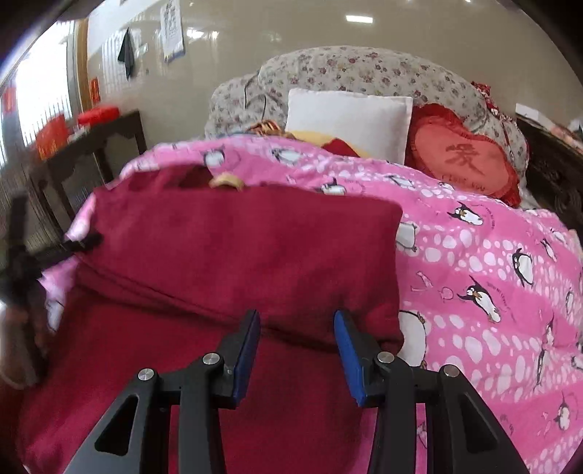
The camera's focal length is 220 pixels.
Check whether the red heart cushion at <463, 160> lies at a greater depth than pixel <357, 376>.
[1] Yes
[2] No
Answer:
1
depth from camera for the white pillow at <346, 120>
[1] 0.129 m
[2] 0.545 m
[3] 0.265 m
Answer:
2
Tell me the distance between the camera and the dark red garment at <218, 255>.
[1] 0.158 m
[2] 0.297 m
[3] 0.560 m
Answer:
1
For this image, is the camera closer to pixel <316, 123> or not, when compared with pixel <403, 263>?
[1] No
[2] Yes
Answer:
1
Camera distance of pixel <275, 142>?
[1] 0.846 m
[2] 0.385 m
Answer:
2
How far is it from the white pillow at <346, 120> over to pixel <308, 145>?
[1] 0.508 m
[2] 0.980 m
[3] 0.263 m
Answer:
3
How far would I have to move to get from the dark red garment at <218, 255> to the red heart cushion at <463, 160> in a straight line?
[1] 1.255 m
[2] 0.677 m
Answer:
2
